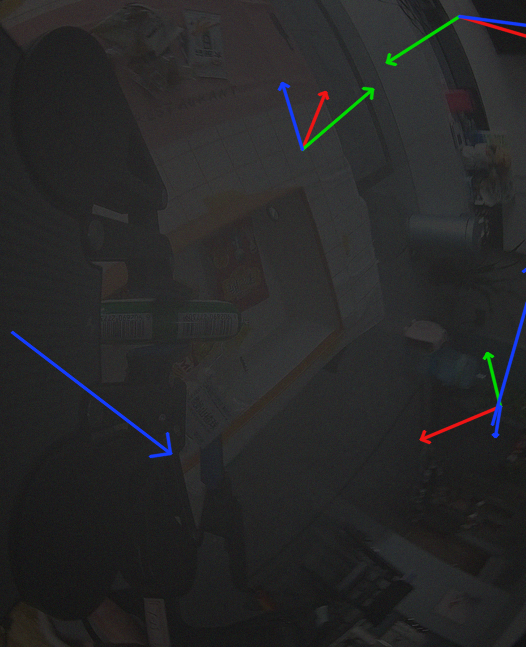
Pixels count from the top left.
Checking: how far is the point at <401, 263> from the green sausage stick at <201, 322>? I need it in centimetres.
161.3 centimeters
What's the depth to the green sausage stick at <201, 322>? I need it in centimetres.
14.2 centimeters
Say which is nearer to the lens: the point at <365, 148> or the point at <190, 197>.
the point at <190, 197>
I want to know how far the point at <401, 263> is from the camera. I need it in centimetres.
149.0 centimeters
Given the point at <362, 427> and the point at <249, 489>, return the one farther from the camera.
the point at <362, 427>
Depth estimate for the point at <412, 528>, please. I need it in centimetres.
356.9 centimeters
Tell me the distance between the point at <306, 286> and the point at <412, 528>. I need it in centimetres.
523.0 centimeters
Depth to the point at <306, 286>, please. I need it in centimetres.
39.8 centimeters
